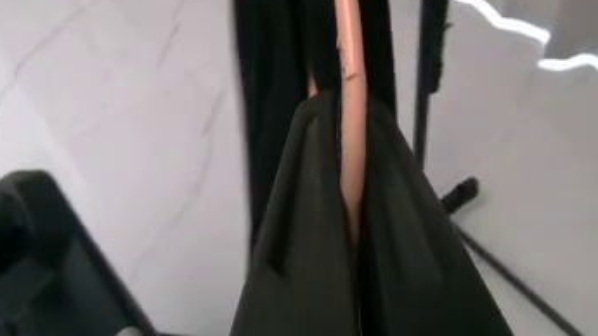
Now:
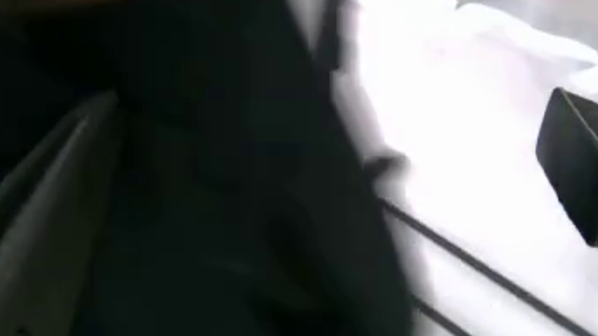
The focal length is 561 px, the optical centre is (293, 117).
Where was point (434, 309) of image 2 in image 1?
out of view
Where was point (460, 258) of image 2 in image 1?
[524, 297]
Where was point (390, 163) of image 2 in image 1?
[466, 194]
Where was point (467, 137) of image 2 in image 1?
[551, 180]
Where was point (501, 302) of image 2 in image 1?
out of view
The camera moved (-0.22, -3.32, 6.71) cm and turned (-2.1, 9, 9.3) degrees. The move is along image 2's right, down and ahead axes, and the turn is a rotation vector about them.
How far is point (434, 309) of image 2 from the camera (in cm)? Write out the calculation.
Same point in image 1: out of view, so can't triangulate
Depth by eye ≈ 110.3 cm
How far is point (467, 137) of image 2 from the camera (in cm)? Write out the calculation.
Same point in image 1: (551, 180)
Lens distortion: small
Without the rotation = (551, 180) rotated by (2.1, -9, -9.3) degrees = (455, 123)
Disparity in y = 123 - 137 = -14 px
Pixels from centre = 123 - 117 = 6 px
Depth = (focal length * move down - pixels from centre * move ahead) / disparity = (561 * (-3.32) - 6 * 6.71) / (-14) = (-1862.52 - 40.26) / (-14) = -1902.78 / (-14) = 135.9 cm
